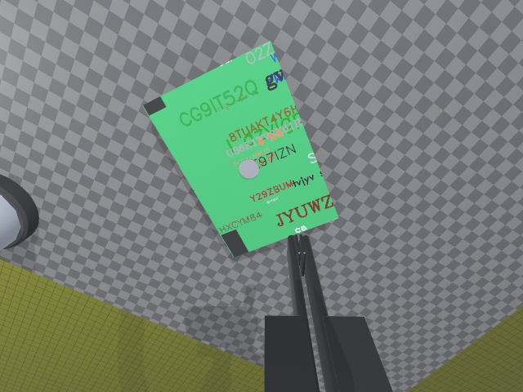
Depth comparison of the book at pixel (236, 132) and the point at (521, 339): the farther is the point at (521, 339).
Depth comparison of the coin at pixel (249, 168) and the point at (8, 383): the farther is the point at (8, 383).
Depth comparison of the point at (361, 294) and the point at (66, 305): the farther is the point at (66, 305).
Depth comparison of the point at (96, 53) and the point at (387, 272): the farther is the point at (387, 272).
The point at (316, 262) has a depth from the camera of 36.2 centimetres.
